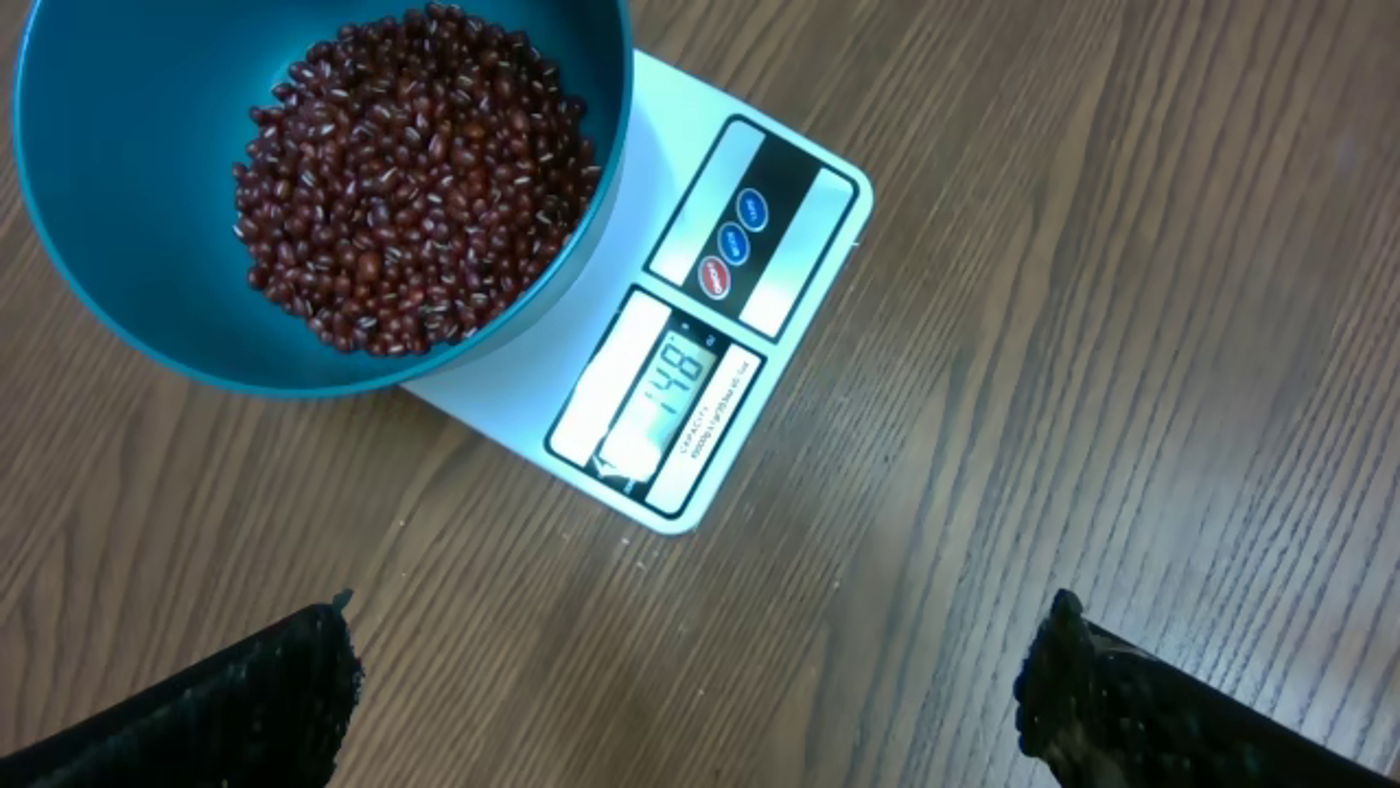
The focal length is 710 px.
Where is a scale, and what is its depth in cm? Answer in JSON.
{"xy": [635, 379], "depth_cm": 25.4}
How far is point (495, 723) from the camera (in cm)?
25.9
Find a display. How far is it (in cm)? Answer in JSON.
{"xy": [679, 371], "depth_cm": 25.4}
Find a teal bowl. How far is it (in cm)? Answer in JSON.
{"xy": [143, 75], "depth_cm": 21.3}
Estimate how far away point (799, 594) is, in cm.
25.9
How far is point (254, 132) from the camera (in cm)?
24.3
